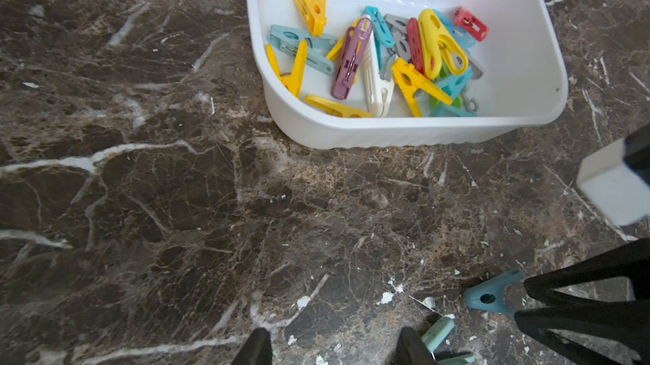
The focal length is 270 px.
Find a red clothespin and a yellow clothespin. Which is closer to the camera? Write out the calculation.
Red clothespin: at (464, 20), depth ≈ 26.1 cm
Yellow clothespin: at (410, 80), depth ≈ 22.5 cm
Comparison: 22.5 < 26.1
Closer to the camera: yellow clothespin
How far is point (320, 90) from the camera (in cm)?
22.2
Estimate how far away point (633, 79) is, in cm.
37.0
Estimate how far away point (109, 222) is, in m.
0.16
